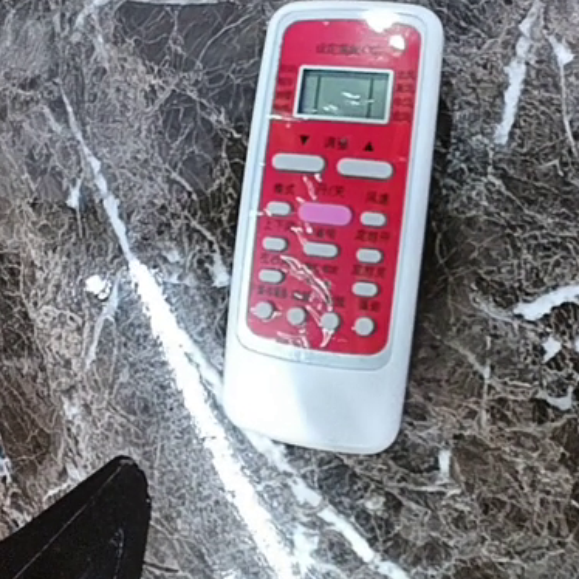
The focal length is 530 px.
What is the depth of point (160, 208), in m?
0.18
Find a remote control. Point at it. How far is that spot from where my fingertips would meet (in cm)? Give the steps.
Where the fingertips would meet: pixel (368, 496), depth ~ 9.4 cm
Remote control: pixel (335, 219), depth ~ 14.4 cm
Forward = object depth - fingertip depth = 14.4 - 9.4 = 5.0 cm
Right of the fingertips ~ -0.9 cm
Down from the fingertips ~ -5.4 cm
Straight-line distance = sqrt(forward**2 + right**2 + down**2) = sqrt(5.0**2 + (-0.9)**2 + (-5.4)**2) = 7.4 cm
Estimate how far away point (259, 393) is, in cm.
14.7
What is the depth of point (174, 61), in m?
0.19
